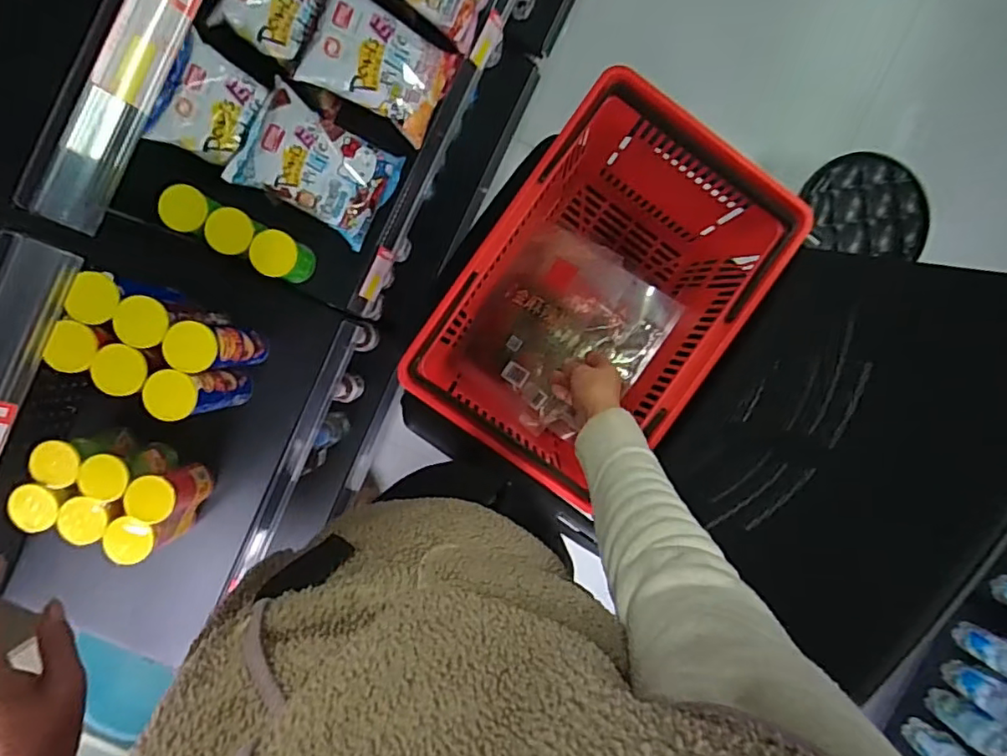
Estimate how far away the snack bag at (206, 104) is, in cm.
86.3
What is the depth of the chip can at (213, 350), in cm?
86.4
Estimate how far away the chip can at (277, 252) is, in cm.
91.7
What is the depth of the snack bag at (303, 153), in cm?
92.1
